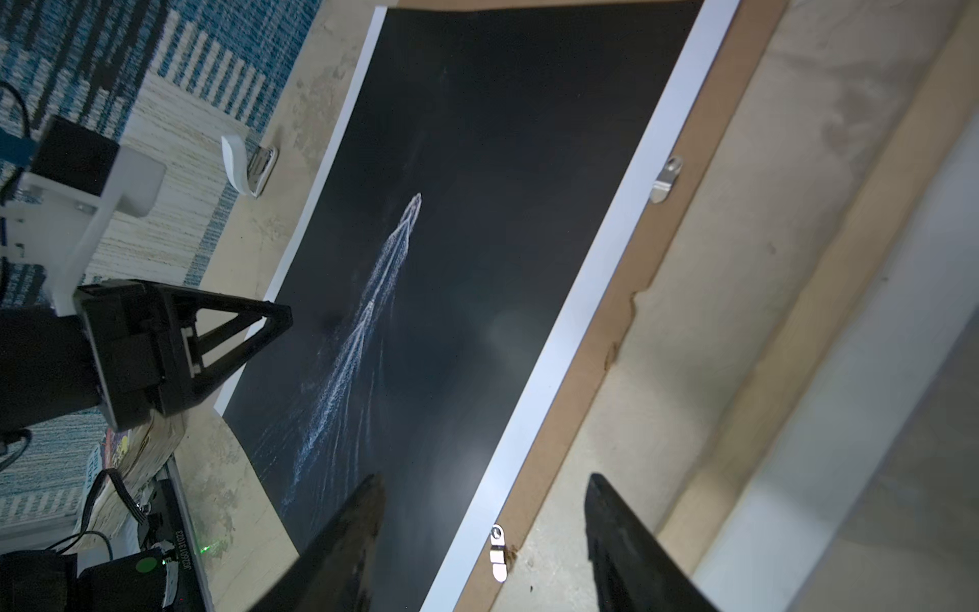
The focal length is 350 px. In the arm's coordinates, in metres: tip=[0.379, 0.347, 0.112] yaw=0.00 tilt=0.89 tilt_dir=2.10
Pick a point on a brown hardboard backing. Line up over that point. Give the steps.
Brown hardboard backing: at (689, 153)
Where the gripper would land: (577, 456)
Error right in the image: about 0.066 m
Error up in the image: about 0.130 m
Image right, in the arm's axes = (cos(yaw), sin(yaw)) = (cos(0.00), sin(0.00)) = (1.000, 0.000)
Image up, in the arm's axes = (-sin(yaw), cos(yaw)) = (0.000, 1.000)
Move = error right * image right + error up * image up = 0.066 * (1.000, 0.000) + 0.130 * (0.000, 1.000) = (0.066, 0.130) m
Target = tip + move = (0.379, 0.347) + (0.066, 0.130) = (0.445, 0.477) m
Length of the move = sqrt(0.066^2 + 0.130^2) = 0.146 m
Lined up before moving (within 0.02 m)? 0.146 >= 0.02, so no
